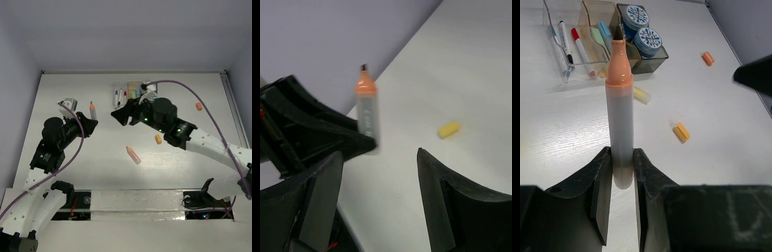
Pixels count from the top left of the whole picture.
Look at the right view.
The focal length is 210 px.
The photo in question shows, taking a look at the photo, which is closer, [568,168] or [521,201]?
[521,201]

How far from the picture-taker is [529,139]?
12.93 inches

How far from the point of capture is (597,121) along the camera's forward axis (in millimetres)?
404

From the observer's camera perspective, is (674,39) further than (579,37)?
Yes

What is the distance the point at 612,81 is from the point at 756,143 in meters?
0.634

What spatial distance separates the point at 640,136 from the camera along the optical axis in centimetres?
44.0

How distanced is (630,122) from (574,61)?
367 mm

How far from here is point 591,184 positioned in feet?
0.259

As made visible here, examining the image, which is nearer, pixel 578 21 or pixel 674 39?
pixel 578 21

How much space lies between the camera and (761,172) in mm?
590

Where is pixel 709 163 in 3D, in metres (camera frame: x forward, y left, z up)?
(0.508, -0.154, -0.092)

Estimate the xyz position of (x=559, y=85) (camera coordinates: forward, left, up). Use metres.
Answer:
(0.394, 0.172, 0.080)

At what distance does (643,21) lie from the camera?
48.3 centimetres

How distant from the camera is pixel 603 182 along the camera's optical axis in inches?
3.28

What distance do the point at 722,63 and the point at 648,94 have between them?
37.2 centimetres

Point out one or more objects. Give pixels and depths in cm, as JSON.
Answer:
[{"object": "stubby marker", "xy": [621, 120], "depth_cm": 12.0}, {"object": "containers", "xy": [599, 15], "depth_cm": 47.2}]

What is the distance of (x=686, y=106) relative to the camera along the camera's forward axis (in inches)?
21.52

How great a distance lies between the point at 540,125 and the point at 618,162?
10.71 inches
